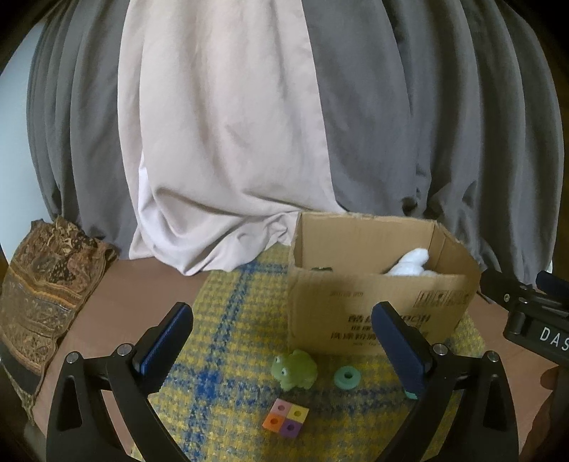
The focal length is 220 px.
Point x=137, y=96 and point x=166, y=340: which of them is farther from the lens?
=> Point x=137, y=96 sits farther back.
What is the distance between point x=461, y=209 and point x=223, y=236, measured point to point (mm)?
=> About 558 millimetres, straight-line.
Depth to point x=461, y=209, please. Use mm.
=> I'd say 383 millimetres.
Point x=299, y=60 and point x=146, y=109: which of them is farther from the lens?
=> Point x=299, y=60, it's more distant.
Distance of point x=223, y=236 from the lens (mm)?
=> Estimated at 460 millimetres.
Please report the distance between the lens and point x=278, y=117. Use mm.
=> It's 342 millimetres away.
